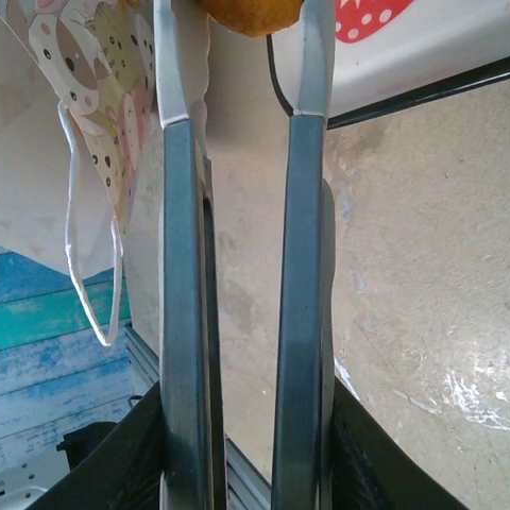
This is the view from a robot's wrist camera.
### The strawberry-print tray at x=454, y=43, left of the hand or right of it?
right

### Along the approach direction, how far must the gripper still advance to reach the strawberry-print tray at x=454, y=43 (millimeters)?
103

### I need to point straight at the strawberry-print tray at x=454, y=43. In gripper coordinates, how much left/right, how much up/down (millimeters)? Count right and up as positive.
(76, 71)

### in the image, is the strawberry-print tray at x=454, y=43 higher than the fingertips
yes

